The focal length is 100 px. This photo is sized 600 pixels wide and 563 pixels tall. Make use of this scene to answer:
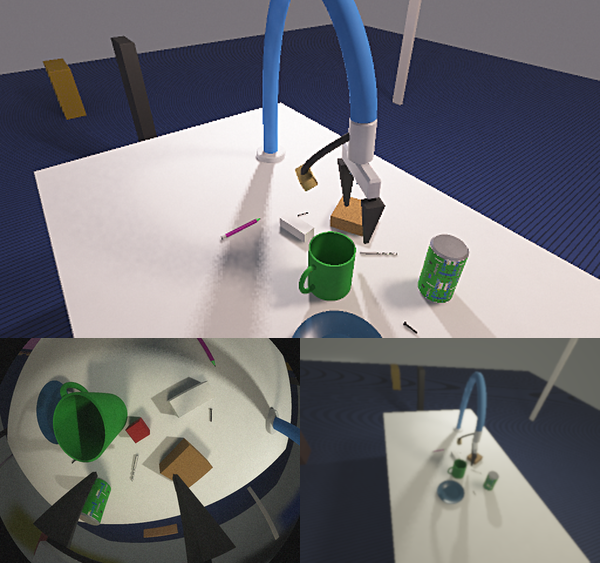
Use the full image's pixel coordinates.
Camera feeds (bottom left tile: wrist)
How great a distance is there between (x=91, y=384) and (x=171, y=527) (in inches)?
104.78

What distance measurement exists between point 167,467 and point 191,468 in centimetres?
5.3

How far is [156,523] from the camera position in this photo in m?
1.847

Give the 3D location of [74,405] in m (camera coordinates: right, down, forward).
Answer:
(-0.113, -0.068, 0.112)

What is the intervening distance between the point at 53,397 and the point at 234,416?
438 mm

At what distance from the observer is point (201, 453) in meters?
0.218

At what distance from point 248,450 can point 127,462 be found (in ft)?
1.191

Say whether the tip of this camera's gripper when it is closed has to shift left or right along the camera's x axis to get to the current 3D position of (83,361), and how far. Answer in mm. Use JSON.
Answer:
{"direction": "left", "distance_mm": 112}

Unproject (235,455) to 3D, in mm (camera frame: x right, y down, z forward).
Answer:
(246, 16, 222)

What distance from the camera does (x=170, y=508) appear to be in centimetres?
33.3

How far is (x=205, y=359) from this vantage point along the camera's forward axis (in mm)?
120

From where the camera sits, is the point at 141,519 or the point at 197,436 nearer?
the point at 197,436

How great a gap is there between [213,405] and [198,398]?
56 mm

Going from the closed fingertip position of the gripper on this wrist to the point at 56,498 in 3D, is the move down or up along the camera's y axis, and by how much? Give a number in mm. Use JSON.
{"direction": "down", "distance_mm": 247}

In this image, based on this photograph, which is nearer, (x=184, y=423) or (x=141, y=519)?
(x=184, y=423)

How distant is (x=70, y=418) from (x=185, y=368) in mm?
216

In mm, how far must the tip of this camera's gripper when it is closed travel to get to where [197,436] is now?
154

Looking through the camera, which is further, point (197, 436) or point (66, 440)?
point (197, 436)

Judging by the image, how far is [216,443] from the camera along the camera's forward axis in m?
0.205

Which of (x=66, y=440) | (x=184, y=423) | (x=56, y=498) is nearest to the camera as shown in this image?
(x=66, y=440)

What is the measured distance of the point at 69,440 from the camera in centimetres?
12.1

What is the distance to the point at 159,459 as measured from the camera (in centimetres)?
22.6

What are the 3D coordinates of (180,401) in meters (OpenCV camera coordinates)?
(0.049, -0.077, 0.144)

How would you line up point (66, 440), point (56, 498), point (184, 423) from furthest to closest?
1. point (56, 498)
2. point (184, 423)
3. point (66, 440)

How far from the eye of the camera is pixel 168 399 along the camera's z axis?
166 mm

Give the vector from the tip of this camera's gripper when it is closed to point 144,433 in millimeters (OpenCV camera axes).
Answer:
(15, -62, 32)

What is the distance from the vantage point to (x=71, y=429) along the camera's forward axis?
129 mm
